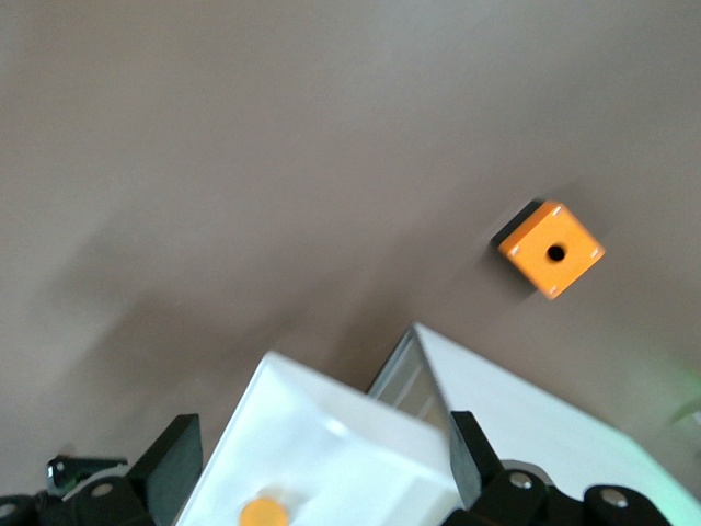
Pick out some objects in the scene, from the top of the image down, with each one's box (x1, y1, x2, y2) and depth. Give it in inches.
1. orange black cube: [492, 201, 605, 299]; 17.6 in
2. white plastic box: [177, 353, 460, 526]; 12.9 in

